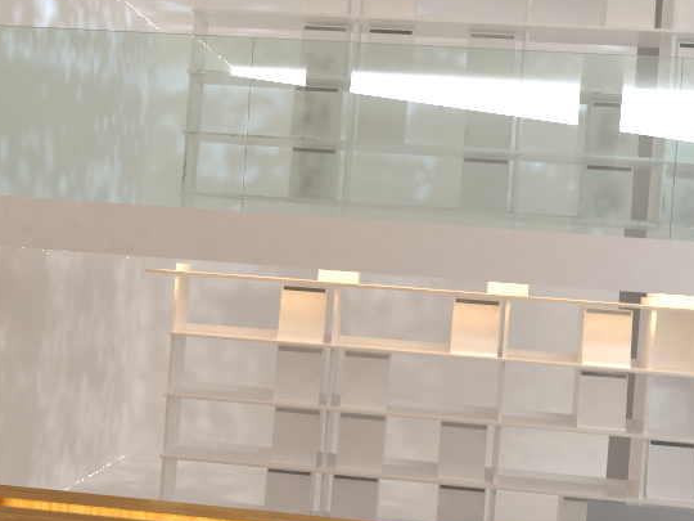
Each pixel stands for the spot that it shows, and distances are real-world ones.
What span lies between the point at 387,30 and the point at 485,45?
1.73ft

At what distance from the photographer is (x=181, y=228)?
192 inches

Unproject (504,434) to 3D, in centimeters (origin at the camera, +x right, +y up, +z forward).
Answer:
(138, -152, 1005)

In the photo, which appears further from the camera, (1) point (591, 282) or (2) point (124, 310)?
(2) point (124, 310)

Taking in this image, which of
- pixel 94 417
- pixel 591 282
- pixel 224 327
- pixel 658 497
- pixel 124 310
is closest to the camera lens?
pixel 591 282

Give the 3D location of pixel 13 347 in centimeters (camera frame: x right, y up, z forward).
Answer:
(-217, -57, 732)

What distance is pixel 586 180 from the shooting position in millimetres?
4850

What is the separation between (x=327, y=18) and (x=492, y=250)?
6.28 ft

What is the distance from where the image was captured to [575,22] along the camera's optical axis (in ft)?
29.6

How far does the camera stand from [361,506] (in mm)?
6071

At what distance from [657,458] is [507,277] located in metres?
1.80

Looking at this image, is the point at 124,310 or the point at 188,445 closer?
the point at 188,445

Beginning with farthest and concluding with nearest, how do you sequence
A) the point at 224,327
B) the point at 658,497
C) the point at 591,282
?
the point at 224,327, the point at 658,497, the point at 591,282

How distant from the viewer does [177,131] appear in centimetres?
500

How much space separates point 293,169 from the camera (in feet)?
16.2

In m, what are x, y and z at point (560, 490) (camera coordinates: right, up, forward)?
(1.10, -1.19, 5.93)

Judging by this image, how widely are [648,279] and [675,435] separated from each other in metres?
1.55

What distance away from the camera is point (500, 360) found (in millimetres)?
5898

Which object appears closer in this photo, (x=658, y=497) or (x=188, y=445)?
(x=658, y=497)

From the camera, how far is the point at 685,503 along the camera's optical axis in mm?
5846

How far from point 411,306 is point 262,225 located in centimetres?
539

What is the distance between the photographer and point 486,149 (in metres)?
4.88

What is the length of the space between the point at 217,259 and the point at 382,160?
2.71ft
